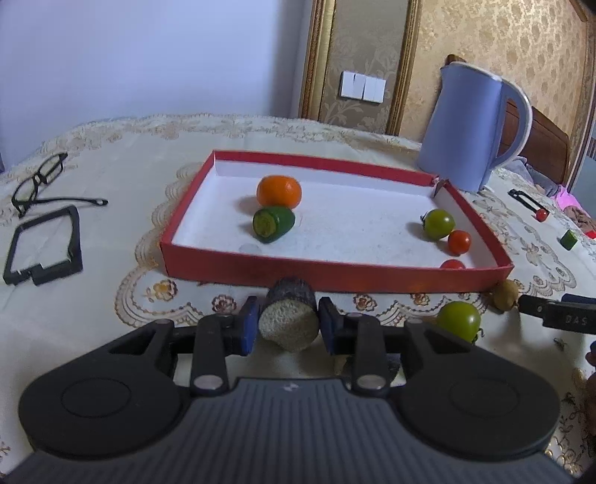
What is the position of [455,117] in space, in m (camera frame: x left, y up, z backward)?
(-0.283, 0.203, -0.388)

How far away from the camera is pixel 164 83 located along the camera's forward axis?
729 millimetres

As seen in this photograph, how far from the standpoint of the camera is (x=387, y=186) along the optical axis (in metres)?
0.349

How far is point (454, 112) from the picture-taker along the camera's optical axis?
38.7cm

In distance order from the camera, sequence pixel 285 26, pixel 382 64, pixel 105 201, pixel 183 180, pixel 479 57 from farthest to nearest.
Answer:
pixel 479 57 > pixel 382 64 > pixel 285 26 > pixel 183 180 > pixel 105 201

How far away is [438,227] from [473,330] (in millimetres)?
137

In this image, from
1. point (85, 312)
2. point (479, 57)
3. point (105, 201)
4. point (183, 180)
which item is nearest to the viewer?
point (85, 312)

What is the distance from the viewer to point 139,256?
20.6 centimetres

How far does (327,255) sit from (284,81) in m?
0.806

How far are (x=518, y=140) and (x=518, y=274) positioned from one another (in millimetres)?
259

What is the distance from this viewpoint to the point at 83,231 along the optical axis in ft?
0.721

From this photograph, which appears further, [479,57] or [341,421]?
[479,57]

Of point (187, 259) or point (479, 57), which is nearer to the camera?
point (187, 259)

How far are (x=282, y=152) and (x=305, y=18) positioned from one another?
61.6 centimetres

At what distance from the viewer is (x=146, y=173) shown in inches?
12.87

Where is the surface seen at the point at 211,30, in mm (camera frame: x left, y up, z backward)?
(251, 641, -672)

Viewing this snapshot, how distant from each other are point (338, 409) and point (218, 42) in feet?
3.115

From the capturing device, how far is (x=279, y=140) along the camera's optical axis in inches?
18.42

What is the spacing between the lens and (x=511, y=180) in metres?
0.593

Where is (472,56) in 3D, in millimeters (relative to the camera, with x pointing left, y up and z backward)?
(-820, 811, -862)

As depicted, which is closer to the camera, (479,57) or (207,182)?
(207,182)

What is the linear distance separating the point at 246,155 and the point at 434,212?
0.741 feet

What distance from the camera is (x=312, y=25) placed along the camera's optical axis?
66.3 centimetres
